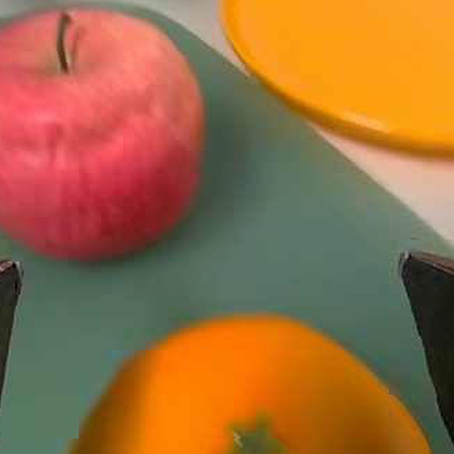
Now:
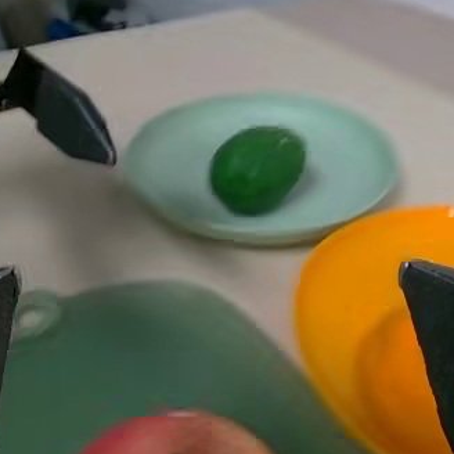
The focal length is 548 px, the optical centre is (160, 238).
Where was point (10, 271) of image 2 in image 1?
on the gripper
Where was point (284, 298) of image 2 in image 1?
[212, 4]
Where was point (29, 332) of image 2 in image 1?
out of view
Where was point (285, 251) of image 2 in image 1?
out of view
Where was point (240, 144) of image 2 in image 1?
out of view
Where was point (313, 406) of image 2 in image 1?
[233, 76]
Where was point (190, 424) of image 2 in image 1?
[87, 11]
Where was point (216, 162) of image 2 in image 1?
out of view
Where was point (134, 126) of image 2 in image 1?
out of view
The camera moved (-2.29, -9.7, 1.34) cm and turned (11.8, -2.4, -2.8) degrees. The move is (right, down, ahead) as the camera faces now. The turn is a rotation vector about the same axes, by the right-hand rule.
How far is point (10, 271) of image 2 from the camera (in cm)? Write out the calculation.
Match in image 1: it moves with the camera, so can't triangulate
Depth by eye ≈ 9.5 cm
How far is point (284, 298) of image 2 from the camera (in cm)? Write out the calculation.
Match in image 1: (212, 4)
Lens distortion: small
Without the rotation = (212, 4) rotated by (-11.8, 2.4, 2.8) degrees = (239, 131)
Disparity in y = 131 - 298 = -167 px
Pixels from centre = 131 - 238 = -107 px
Depth = (focal length · move down - pixels from centre · move ahead) / disparity = (548 · (-9.7) - (-107) · 1.34) / (-167) = (-5315.6 - (-143.38)) / (-167) = -5172.22 / (-167) = 31.0 cm
